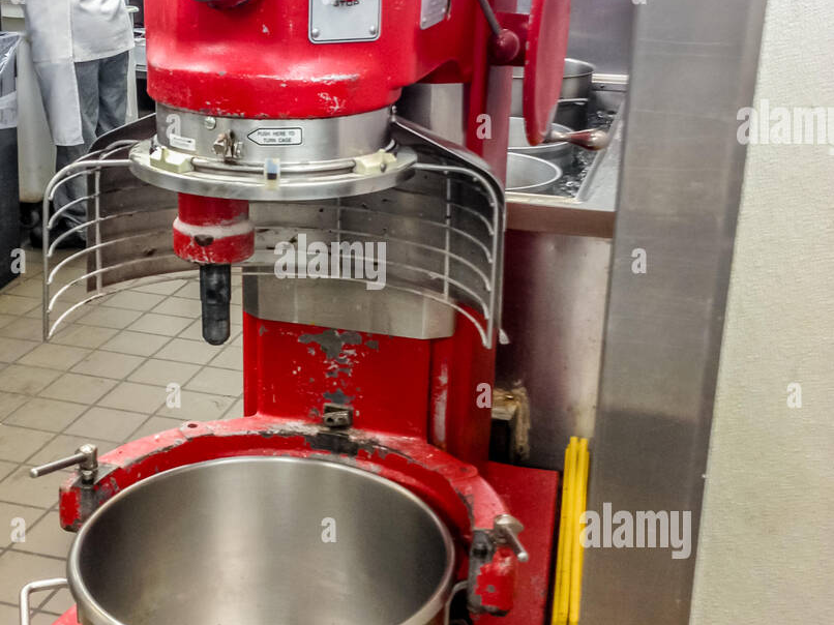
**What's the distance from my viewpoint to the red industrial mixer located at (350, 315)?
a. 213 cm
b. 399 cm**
a

